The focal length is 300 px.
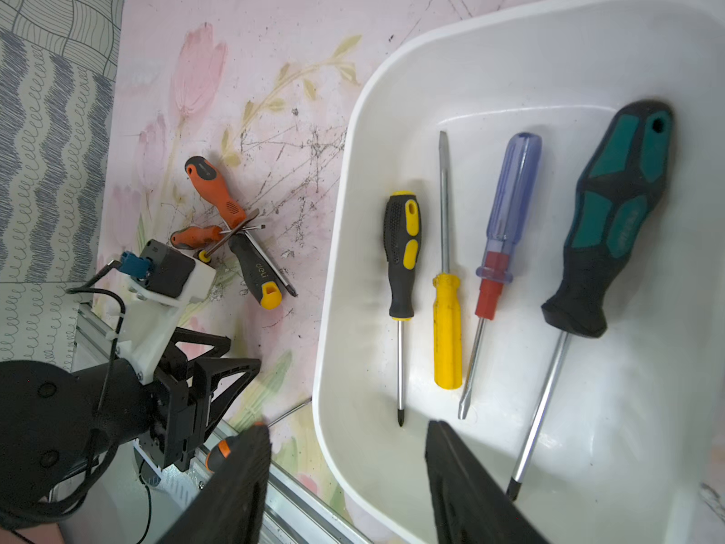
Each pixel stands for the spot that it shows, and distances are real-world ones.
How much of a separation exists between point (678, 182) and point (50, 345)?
82.5 cm

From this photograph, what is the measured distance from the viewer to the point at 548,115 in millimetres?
188

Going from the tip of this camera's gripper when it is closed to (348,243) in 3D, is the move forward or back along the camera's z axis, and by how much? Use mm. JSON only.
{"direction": "forward", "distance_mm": 98}

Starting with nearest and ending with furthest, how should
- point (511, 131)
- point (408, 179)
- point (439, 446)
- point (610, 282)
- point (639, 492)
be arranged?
1. point (439, 446)
2. point (639, 492)
3. point (610, 282)
4. point (511, 131)
5. point (408, 179)

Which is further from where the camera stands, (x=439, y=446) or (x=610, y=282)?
(x=610, y=282)

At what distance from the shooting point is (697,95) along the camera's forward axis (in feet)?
0.438

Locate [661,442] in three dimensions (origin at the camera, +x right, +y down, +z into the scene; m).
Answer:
(0.119, 0.064, 0.131)

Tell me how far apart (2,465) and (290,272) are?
20.5 cm

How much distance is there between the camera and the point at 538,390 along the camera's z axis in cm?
19.1

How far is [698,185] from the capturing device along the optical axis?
5.19 inches

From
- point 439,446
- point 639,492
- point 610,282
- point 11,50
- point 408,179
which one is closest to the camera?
point 439,446

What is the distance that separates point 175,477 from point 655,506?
1.501 ft

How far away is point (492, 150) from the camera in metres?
0.204

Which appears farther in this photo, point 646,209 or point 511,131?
point 511,131

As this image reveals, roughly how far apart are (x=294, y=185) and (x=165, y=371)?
7.24 inches

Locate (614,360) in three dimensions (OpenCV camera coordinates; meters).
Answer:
(0.134, 0.044, 0.172)

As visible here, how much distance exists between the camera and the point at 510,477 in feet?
0.638

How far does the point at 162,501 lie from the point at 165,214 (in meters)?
0.355

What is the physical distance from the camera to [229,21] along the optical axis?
0.343 meters

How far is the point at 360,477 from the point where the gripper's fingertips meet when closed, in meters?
0.113

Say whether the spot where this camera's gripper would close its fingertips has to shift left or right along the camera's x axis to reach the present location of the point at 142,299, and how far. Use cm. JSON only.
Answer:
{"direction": "left", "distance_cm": 15.2}

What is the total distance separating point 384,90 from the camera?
0.593ft

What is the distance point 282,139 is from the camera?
0.984ft

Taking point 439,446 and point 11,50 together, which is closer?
point 439,446

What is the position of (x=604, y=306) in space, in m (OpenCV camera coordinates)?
(0.130, 0.017, 0.174)

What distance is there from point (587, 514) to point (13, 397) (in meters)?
0.282

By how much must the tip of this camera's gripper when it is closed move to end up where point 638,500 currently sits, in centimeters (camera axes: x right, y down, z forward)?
(12.2, 4.1, 4.2)
